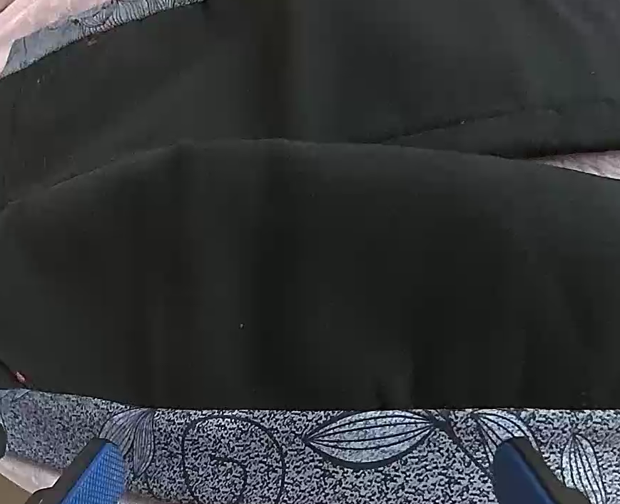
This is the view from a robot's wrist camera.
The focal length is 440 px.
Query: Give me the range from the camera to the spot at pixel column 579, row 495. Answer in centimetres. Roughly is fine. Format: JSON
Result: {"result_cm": 7}
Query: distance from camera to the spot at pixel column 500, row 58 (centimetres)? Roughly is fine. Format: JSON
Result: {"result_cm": 18}
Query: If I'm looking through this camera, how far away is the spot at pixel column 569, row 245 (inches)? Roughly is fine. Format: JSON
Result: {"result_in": 5}
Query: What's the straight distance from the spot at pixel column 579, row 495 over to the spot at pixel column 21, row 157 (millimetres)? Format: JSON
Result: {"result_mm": 367}
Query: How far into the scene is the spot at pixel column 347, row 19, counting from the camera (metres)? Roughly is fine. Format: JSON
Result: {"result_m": 0.21}
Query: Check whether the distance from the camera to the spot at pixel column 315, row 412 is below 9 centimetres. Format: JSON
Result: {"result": false}
